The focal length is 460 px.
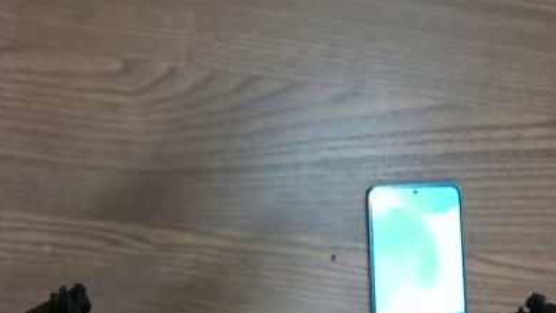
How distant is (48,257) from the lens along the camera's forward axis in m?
0.344

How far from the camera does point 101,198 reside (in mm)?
349

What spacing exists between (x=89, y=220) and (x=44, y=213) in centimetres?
3.2

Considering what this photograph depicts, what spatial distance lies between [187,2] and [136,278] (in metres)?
0.214

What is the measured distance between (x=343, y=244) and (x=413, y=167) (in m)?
0.084

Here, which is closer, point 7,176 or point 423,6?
point 7,176

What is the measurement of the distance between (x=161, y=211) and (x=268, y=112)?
0.361ft

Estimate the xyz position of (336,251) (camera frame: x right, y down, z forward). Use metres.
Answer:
(0.046, 0.074, 0.356)

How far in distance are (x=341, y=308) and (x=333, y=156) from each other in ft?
0.387

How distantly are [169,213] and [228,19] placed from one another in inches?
6.19

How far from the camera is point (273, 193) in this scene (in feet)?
1.172

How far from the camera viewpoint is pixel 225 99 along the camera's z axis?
0.361 m

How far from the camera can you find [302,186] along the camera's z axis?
35.9cm

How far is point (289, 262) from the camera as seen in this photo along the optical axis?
0.354m

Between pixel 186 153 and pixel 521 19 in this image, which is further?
pixel 521 19

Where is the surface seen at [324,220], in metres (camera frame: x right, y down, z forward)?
(0.037, 0.050, 0.358)

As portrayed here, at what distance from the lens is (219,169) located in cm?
35.6

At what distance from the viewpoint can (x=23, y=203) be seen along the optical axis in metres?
0.346

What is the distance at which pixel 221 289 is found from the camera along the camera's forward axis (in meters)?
0.349

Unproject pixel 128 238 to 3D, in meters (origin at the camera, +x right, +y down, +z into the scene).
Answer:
(-0.110, 0.061, 0.348)

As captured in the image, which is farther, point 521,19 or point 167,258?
point 521,19
